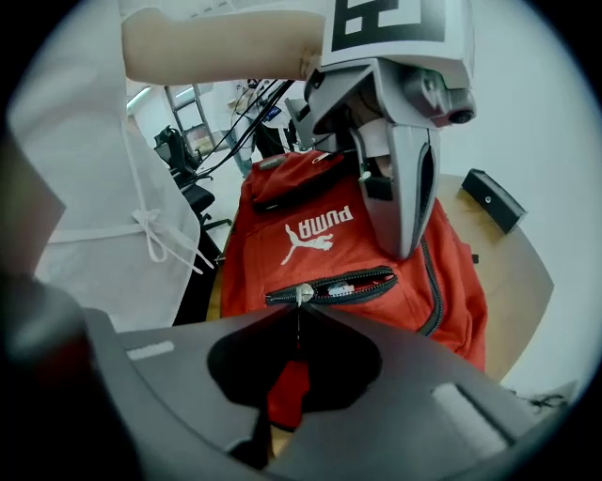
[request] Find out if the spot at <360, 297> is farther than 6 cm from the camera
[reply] yes
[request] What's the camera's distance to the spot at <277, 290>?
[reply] about 13.8 cm
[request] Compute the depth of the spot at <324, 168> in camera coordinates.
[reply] about 18.5 cm
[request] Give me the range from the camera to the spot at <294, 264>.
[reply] about 14.2 cm
